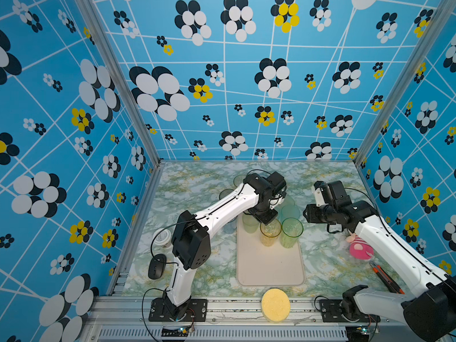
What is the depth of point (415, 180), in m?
0.855
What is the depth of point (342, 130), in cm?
111.0
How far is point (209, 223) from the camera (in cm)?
49.8
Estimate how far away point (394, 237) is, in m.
0.482
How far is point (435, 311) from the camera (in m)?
0.383
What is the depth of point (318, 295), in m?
0.769
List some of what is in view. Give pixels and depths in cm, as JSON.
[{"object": "tall green-teal glass", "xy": [291, 211], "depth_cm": 88.3}, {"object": "green glass left column", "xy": [290, 226], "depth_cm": 84.5}, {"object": "yellow round sponge", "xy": [276, 307], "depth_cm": 73.2}, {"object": "pink plush doll", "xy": [359, 248], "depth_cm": 83.0}, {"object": "pale pink rectangular tray", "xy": [260, 264], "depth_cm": 84.4}]
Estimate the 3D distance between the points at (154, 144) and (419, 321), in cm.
124.7
